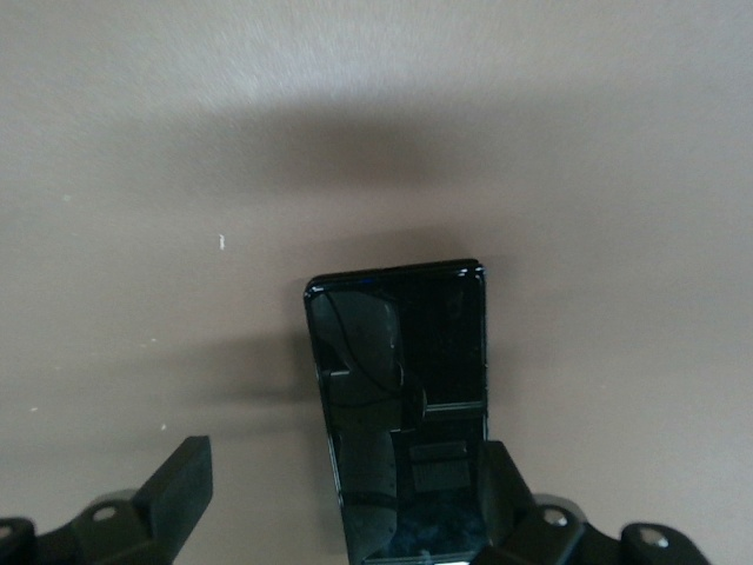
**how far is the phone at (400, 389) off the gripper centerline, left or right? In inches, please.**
right: 0.8

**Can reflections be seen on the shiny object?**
Yes, its glossy surface shows reflections.

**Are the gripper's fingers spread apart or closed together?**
Spread apart

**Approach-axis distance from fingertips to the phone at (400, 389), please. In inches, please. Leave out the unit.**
1.1

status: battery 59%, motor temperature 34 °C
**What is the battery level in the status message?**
The battery level is 59%.

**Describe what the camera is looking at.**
A glossy black object that looks like a smartphone lies on a plain, light greyish-beige surface. Two black gripper fingers reach in from the bottom corners, and the right one overlaps the object's edge. Soft shadows and a few small white specks are visible on the surface.

